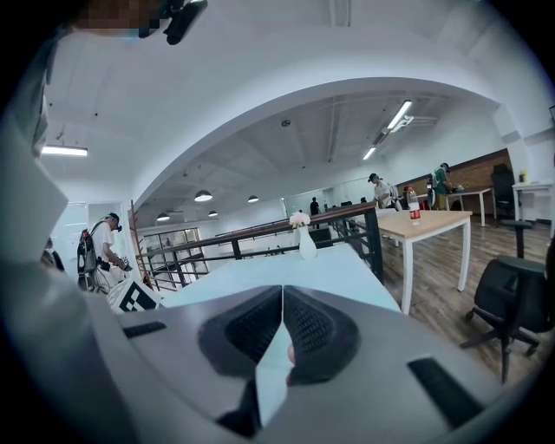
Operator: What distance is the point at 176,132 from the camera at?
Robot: The distance from the camera to the point at 176,132 is 1.389 m.
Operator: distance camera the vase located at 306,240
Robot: The z-distance from the camera to the vase located at 306,240 is 0.763 m.
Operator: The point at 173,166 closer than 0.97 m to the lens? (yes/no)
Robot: no
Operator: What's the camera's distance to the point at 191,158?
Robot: From the lens, the point at 191,158 is about 1.468 m away.
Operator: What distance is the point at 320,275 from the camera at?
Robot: Along the camera's viewing axis, the point at 320,275 is 0.534 m out.
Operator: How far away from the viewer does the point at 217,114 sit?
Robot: The photo places the point at 217,114 at a depth of 1.149 m.
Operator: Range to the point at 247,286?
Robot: Measured from the camera, the point at 247,286 is 0.575 m away.
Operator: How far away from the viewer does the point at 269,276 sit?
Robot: The point at 269,276 has a depth from the camera of 0.651 m.
